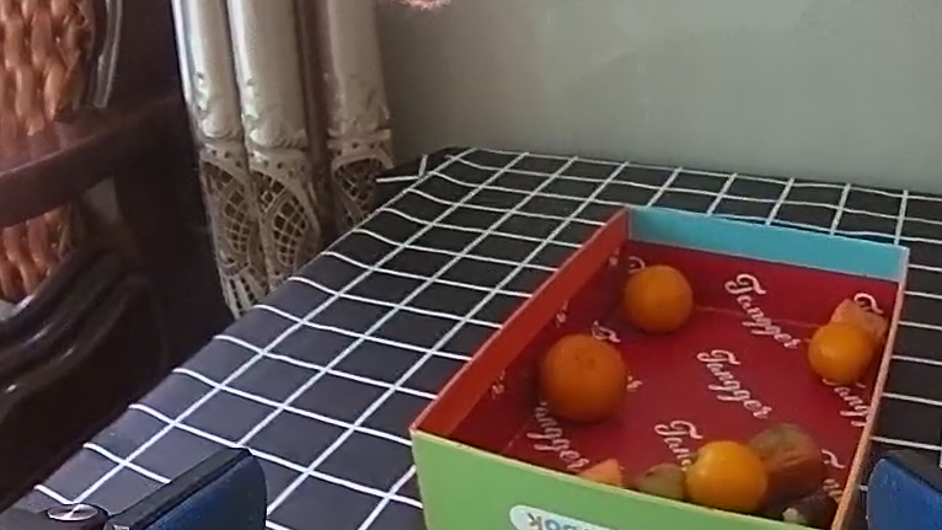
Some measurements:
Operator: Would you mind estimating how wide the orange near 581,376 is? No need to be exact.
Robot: roughly 0.04 meters
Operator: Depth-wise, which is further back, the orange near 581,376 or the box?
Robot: the orange
